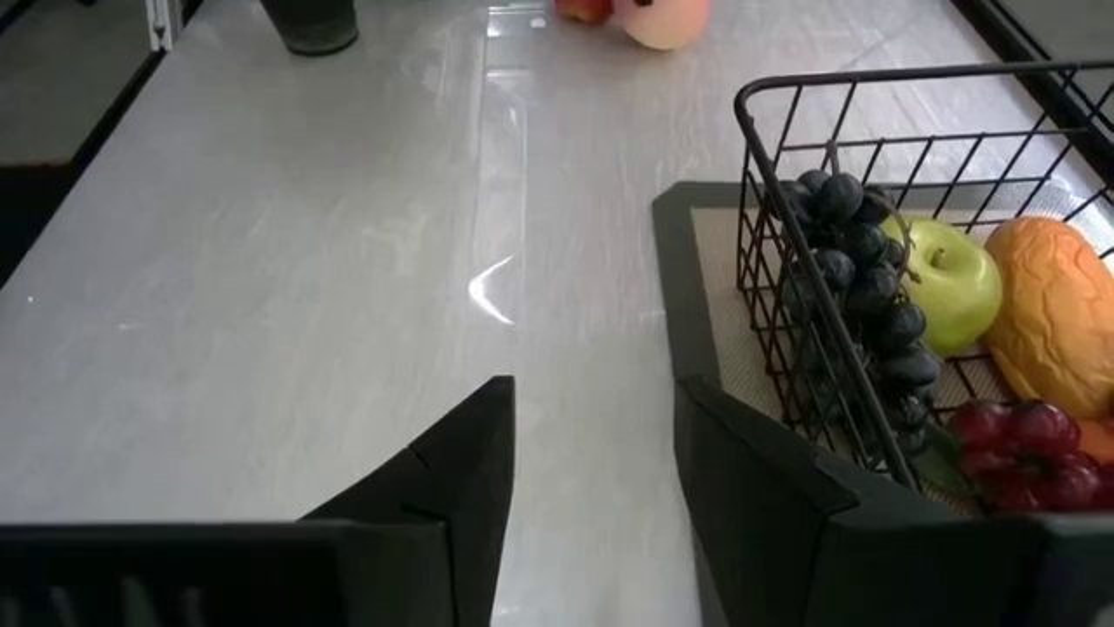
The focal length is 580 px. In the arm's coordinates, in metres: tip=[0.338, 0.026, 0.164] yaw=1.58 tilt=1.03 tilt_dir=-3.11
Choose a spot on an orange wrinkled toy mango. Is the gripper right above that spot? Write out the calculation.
Orange wrinkled toy mango: pixel (1053, 340)
Spot straight below the gripper: (594, 599)
Gap right in the image ≈ 0.209 m
Gap up in the image ≈ 0.095 m
Image right, in the arm's axes = (cos(yaw), sin(yaw)) = (cos(1.58), sin(1.58)) = (-0.009, 1.000)
Image up, in the arm's axes = (-sin(yaw), cos(yaw)) = (-1.000, -0.009)
Move = gap right × image right + gap up × image up = 0.209 × (-0.009, 1.000) + 0.095 × (-1.000, -0.009) = (-0.097, 0.208) m
Target = tip + move = (0.338, 0.026) + (-0.097, 0.208) = (0.241, 0.234) m
Distance to move = √((-0.097)² + 0.208²) = 0.230 m
Lined up (within 0.02 m)? 0.230 ≥ 0.02, so no
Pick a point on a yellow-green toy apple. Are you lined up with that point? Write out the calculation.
Yellow-green toy apple: pixel (949, 288)
Spot straight below the gripper: (594, 599)
Gap right in the image ≈ 0.162 m
Gap up in the image ≈ 0.114 m
Image right, in the arm's axes = (cos(yaw), sin(yaw)) = (cos(1.58), sin(1.58)) = (-0.009, 1.000)
Image up, in the arm's axes = (-sin(yaw), cos(yaw)) = (-1.000, -0.009)
Move = gap right × image right + gap up × image up = 0.162 × (-0.009, 1.000) + 0.114 × (-1.000, -0.009) = (-0.115, 0.161) m
Target = tip + move = (0.338, 0.026) + (-0.115, 0.161) = (0.223, 0.187) m
Distance to move = √((-0.115)² + 0.161²) = 0.198 m
Lined up (within 0.02 m)? 0.198 ≥ 0.02, so no
